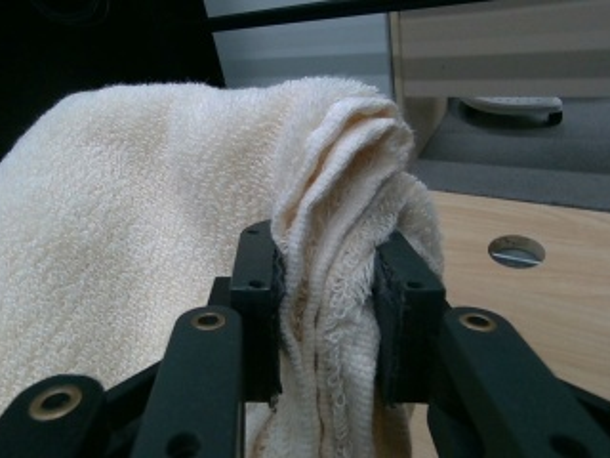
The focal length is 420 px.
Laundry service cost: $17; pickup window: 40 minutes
Input: Give the depth of the cream towel seen at (98,249) relative to the camera. A rough figure will do.
Output: 13 cm
Input: depth check: point (437,111) beyond point (553,41)? True or false?
Output: true
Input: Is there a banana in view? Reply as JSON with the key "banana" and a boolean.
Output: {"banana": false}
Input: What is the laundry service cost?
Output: $17
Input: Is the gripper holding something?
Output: Yes, it is.
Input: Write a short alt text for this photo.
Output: A black robotic gripper pinches a folded cream towel near a light wood surface.
Input: Do you think point (462,149) or the wooden table seen at (582,306) is closer to the camera?
Output: the wooden table seen at (582,306)
